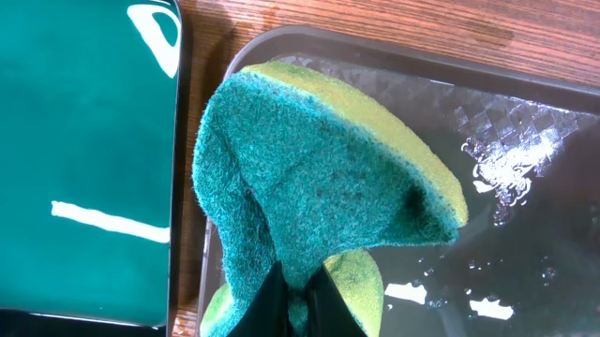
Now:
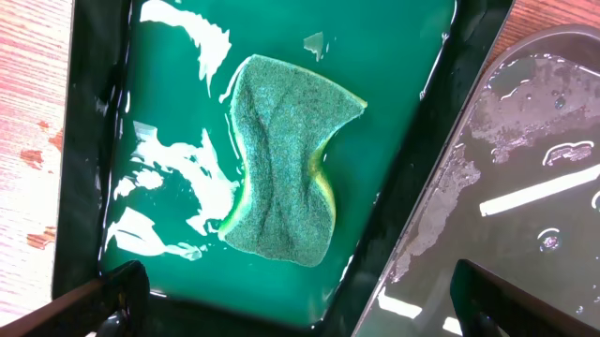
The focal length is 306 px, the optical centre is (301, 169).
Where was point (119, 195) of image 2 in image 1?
out of view
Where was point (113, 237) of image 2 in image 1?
out of view
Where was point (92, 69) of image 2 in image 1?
out of view
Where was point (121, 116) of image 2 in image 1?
out of view
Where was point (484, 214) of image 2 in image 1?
hidden
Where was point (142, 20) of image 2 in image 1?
out of view
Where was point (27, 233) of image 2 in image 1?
out of view
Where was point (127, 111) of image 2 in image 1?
out of view
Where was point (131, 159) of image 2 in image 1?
out of view
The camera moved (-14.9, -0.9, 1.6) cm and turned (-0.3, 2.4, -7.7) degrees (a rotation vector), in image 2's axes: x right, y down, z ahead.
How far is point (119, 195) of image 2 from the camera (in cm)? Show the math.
In image 1: out of view, so can't triangulate
Estimated depth ≈ 20.0 cm
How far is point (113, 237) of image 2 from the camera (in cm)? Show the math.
In image 1: out of view, so can't triangulate
Estimated depth ≈ 21.0 cm
